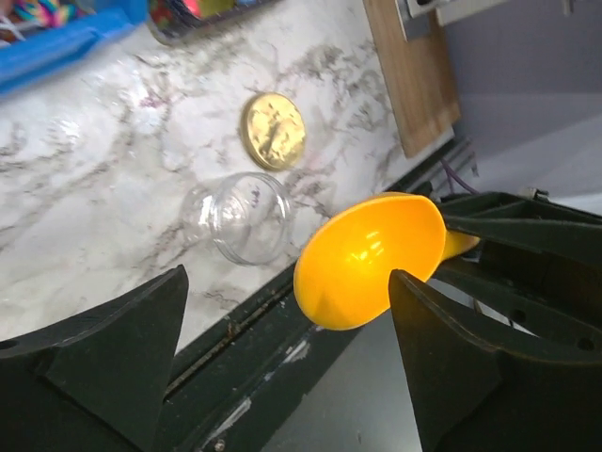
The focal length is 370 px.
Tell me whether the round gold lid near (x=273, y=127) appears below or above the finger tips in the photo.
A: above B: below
A: above
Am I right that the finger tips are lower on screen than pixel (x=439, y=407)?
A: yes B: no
B: no
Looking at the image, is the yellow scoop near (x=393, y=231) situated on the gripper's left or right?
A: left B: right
B: right
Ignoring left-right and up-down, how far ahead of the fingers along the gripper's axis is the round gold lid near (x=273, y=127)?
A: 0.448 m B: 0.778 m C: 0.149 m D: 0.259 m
D: 0.259 m
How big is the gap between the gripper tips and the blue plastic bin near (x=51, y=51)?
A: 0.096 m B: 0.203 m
B: 0.203 m
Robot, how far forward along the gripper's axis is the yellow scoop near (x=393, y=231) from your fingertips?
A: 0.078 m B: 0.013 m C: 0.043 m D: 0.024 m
C: 0.043 m
